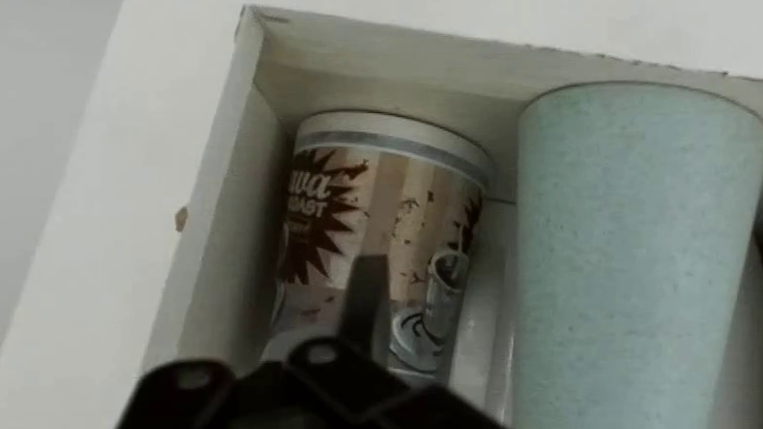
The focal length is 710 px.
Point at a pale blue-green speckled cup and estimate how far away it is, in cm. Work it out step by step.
Pixel: (644, 154)
Edges: (517, 262), (742, 267)
Size in pixels = √((742 - 517)² + (267 - 262)²) = 225 px
True size ≈ 7.2 cm
Depth = focal length · true size / size in pixels = 710 · 7.2 / 225 = 22.7 cm
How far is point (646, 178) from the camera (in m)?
0.220
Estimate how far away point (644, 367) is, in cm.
21.5
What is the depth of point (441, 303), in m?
0.287
